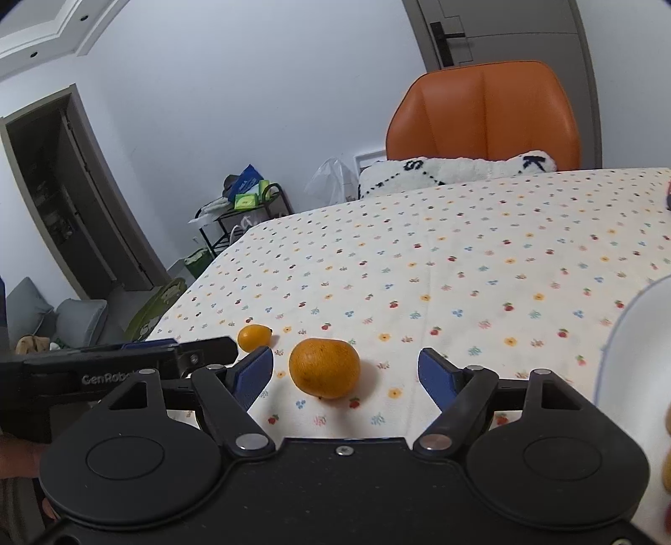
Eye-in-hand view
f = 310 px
Width-wise, the large orange seen at (324, 368) comes in at 4.4 centimeters.
The distance from the camera to the large orange seen at (324, 368) is 17.2 centimeters.
